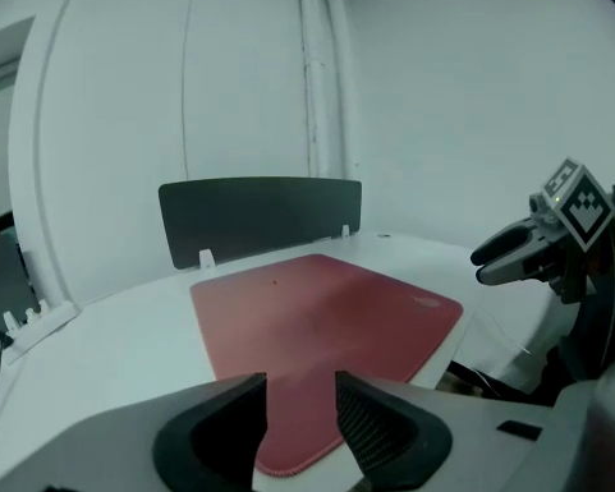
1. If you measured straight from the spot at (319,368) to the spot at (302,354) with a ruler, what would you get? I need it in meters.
0.030
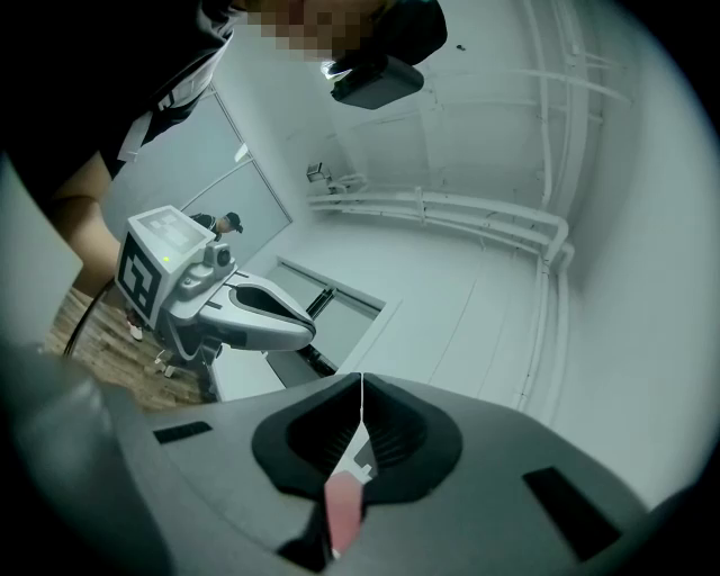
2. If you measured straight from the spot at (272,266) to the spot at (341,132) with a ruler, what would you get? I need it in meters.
2.389
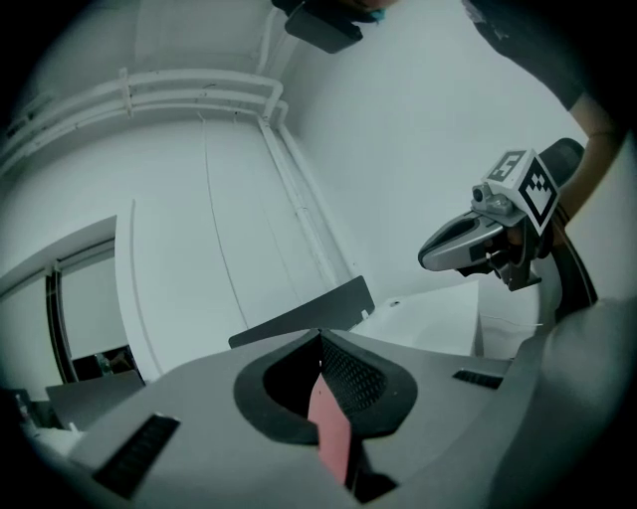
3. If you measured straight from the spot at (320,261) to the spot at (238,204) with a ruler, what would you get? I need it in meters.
0.613
